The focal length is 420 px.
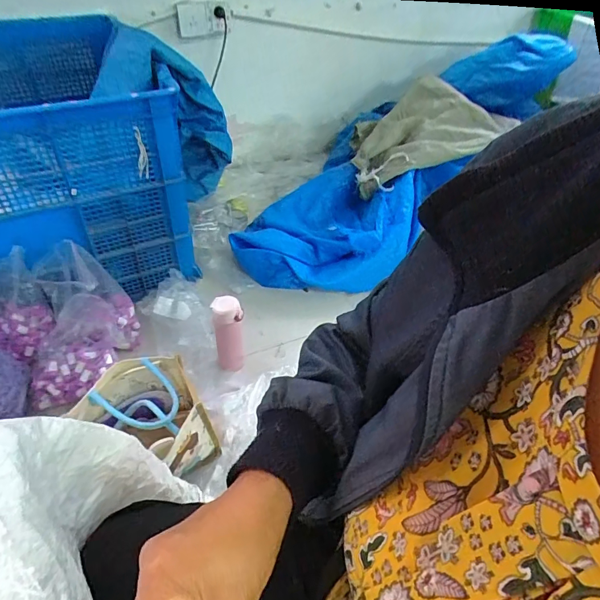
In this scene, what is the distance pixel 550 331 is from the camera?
183 millimetres

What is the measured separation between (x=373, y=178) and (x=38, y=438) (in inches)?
48.06

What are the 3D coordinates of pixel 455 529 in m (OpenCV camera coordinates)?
(0.075, 0.110, 0.203)

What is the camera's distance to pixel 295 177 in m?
1.739

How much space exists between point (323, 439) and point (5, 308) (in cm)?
92.8

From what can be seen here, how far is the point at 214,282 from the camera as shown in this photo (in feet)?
4.140

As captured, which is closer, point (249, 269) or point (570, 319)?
point (570, 319)

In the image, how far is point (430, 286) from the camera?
0.242 meters

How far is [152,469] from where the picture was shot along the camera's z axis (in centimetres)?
57.3

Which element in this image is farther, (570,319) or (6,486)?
(6,486)

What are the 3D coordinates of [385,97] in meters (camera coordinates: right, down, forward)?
(0.407, -0.961, 2.017)

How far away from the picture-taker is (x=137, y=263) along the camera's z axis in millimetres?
1114

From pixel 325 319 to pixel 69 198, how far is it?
2.297ft

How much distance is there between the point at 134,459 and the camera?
54.0cm

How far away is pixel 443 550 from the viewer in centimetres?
20.5

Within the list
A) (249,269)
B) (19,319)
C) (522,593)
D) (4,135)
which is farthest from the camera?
(249,269)

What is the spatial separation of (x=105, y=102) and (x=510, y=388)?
0.848m

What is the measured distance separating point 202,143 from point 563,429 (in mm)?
1247

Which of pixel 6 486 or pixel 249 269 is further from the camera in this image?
pixel 249 269

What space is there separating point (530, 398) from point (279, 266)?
3.534ft

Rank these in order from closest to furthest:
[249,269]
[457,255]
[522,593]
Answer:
[522,593] → [457,255] → [249,269]

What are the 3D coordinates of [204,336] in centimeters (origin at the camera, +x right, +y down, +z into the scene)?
(-24.8, 9.5, 110.2)

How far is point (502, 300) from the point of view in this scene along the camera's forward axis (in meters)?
0.183
